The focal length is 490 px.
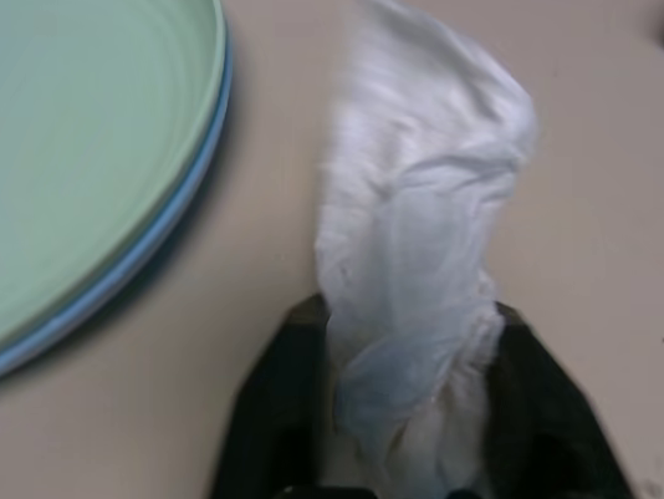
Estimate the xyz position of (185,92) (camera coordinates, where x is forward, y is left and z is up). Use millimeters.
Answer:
(153, 45, 48)

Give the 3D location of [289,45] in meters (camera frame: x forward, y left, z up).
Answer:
(0.177, 0.015, 0.073)

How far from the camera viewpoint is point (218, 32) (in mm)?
144

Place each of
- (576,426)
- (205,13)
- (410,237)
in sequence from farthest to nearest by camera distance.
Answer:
1. (205,13)
2. (410,237)
3. (576,426)

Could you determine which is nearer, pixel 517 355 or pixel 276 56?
pixel 517 355

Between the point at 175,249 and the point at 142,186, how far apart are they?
0.81 inches

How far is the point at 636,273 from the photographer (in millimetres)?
130

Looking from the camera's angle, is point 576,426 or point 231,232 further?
point 231,232

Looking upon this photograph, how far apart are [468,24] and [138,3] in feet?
0.381

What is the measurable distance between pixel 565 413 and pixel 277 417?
46 mm

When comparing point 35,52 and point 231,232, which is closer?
point 231,232

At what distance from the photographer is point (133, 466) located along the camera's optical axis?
0.116 meters

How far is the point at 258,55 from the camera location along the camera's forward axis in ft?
0.576

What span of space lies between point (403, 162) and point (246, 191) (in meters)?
0.051

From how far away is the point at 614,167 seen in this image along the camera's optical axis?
0.478 ft

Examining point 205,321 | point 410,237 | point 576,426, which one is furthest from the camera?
point 205,321

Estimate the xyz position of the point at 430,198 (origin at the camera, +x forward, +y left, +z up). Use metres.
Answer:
(0.116, -0.024, 0.012)

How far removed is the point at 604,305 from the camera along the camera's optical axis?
0.415ft

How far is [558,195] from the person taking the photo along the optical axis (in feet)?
0.467

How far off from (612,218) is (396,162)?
0.068 m

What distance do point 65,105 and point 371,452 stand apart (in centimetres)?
14.3

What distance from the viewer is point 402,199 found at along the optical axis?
11.5 cm

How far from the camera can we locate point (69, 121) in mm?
158
